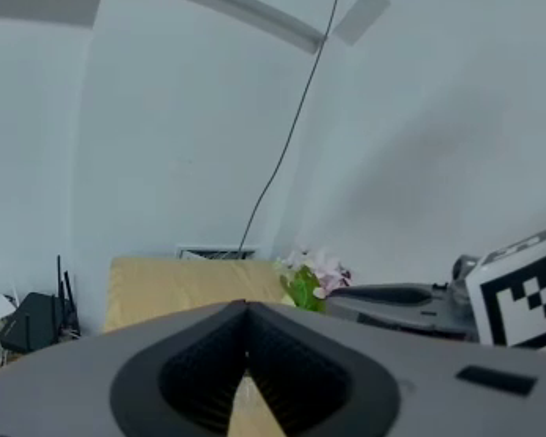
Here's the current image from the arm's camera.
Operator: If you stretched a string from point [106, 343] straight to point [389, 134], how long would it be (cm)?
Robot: 71.6 centimetres.
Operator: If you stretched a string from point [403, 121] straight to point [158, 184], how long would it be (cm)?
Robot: 71.0 centimetres.
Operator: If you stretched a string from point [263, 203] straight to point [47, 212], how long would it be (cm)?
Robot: 74.2 centimetres.
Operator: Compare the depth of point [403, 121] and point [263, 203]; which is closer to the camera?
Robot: Point [403, 121].
